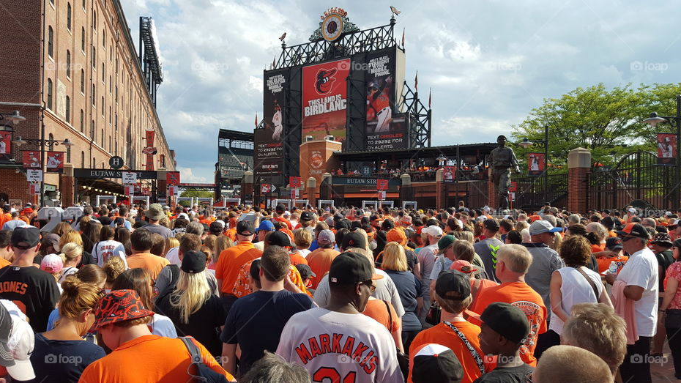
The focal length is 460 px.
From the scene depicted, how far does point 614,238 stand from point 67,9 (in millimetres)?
36371

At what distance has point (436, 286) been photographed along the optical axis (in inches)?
127

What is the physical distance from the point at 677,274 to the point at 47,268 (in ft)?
22.5

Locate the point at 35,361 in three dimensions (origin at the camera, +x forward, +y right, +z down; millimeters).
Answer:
(2890, -1922, 1071)

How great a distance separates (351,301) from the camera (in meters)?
2.65

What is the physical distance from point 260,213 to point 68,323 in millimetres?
9221

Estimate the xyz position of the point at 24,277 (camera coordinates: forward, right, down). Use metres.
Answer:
(4.33, -2.98, 0.81)

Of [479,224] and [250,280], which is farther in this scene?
[479,224]

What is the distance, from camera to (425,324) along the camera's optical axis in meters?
6.36

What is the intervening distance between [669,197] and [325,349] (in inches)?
844

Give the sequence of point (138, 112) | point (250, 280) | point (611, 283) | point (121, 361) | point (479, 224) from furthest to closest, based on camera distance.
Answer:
point (138, 112) → point (479, 224) → point (611, 283) → point (250, 280) → point (121, 361)

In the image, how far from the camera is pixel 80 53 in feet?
115

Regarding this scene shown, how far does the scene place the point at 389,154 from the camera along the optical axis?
169 ft

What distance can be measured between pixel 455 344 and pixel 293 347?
1052 mm

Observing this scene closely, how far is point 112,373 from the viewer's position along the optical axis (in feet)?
7.03

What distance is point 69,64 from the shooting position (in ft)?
106

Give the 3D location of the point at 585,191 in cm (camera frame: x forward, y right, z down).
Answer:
(2095, 1123, 0)

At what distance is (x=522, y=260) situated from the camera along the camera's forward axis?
154 inches

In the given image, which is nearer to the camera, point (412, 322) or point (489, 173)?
point (412, 322)

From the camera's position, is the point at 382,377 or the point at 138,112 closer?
the point at 382,377

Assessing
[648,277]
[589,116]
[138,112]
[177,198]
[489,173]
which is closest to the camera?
[648,277]

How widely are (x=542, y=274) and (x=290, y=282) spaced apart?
327 centimetres

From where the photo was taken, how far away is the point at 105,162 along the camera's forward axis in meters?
44.6
